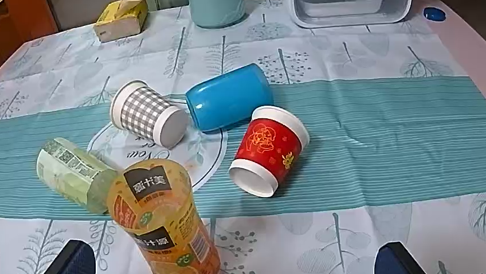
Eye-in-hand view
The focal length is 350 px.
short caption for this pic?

Assorted cups on a leaf-print tablecloth

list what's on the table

Several cups lying on their sides, an orange drink container, a small yellow box, a teal container and a whitish tray on a patterned tablecloth.

How much distance separates the camera from the green cup at x=74, y=176? Roughly is fine.

approx. 44 cm

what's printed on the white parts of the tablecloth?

It has grey and pale blue tree and leaf drawings.

How wide is the red paper cup at x=269, y=150 where the fingers would close on it? Roughly is fine.

approx. 7 cm

What length does the red paper cup at x=269, y=150 have? Roughly is fine.

approx. 12 cm

